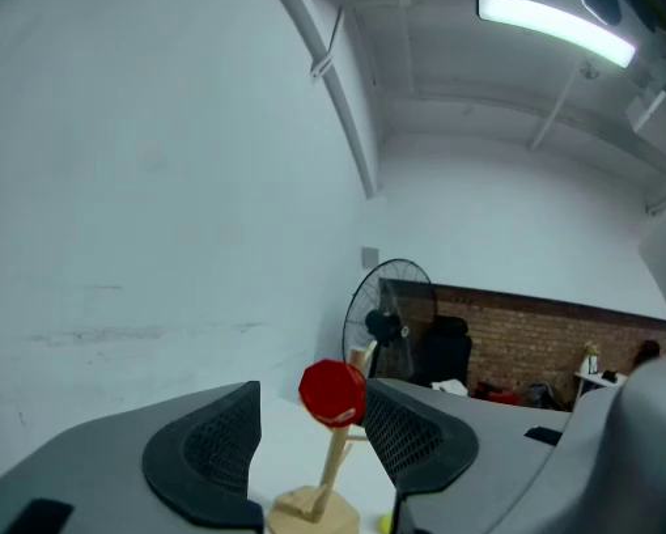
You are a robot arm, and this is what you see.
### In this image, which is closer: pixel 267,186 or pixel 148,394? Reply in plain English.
Pixel 148,394 is closest.

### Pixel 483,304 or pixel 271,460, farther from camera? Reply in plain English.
Pixel 483,304 is the more distant one.

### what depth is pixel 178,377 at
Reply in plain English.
Around 0.270 m.

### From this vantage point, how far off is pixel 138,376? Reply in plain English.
Its depth is about 0.198 m.

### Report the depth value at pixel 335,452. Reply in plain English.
Roughly 0.197 m from the viewpoint.

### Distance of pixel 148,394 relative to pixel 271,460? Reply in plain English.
0.305 m or so.

